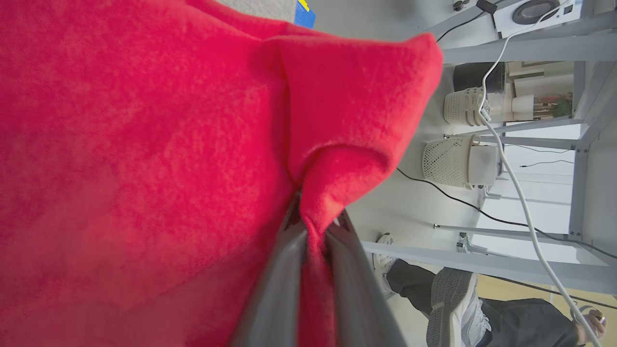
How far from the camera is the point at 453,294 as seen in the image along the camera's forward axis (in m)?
0.71

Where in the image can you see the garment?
[145, 145]

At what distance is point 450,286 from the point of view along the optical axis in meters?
0.73

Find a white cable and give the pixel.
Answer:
(511, 174)
